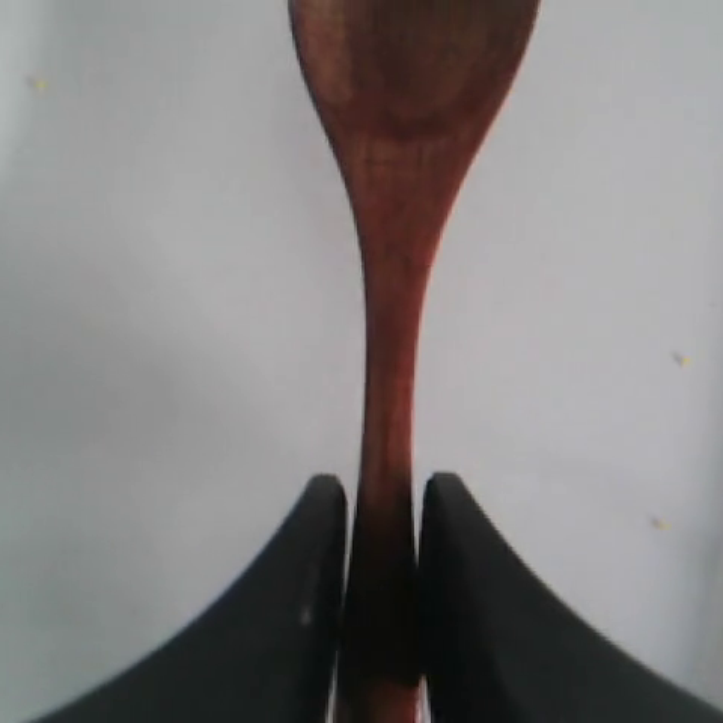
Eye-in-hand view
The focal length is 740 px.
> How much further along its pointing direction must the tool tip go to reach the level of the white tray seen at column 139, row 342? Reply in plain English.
Depth-wise, along the approach, the white tray seen at column 139, row 342 lies in front of the fingers by 0.028 meters.
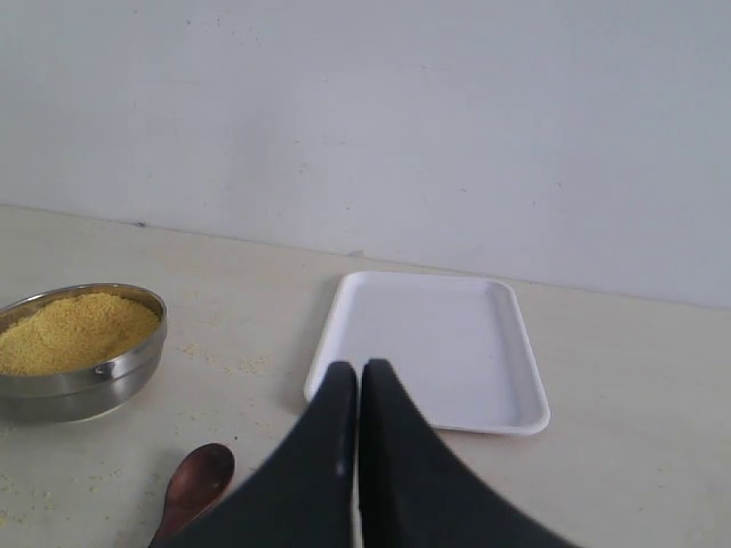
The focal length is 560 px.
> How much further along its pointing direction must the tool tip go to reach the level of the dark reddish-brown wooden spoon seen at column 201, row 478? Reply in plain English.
Depth-wise, along the approach, the dark reddish-brown wooden spoon seen at column 201, row 478 lies in front of the fingers by 0.200 meters.
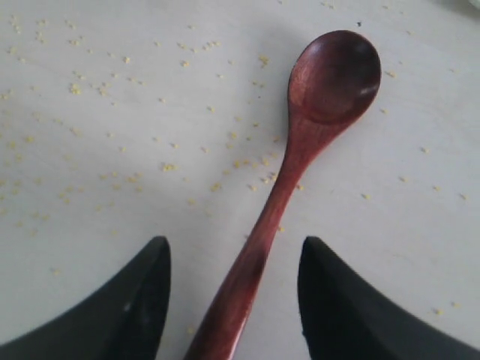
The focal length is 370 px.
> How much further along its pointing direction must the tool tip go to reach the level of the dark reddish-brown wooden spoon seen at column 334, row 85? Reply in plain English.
Depth-wise, along the approach, the dark reddish-brown wooden spoon seen at column 334, row 85 lies in front of the fingers by 0.075 meters.
